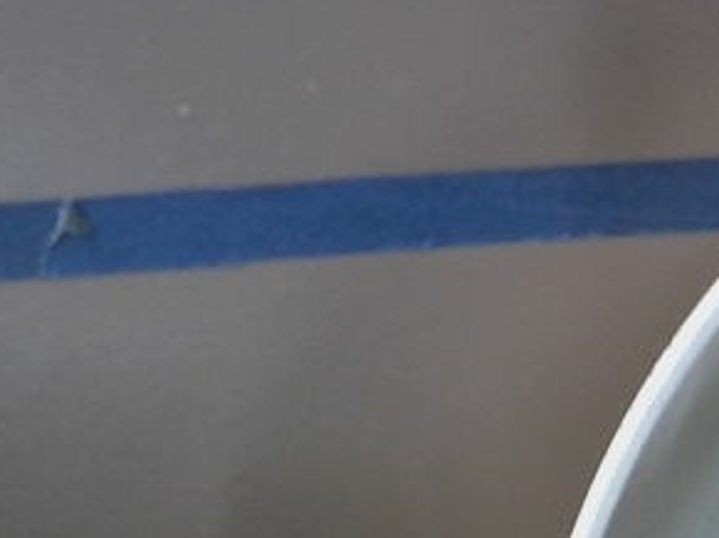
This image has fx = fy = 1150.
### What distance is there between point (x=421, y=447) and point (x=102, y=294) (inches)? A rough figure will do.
Around 2 inches, point to point.

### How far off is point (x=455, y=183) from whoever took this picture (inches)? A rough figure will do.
Roughly 6 inches from the viewpoint.

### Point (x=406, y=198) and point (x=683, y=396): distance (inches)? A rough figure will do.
They're about 2 inches apart.

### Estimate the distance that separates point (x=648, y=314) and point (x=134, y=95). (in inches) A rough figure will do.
approx 3 inches

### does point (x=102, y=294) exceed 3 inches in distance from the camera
Yes

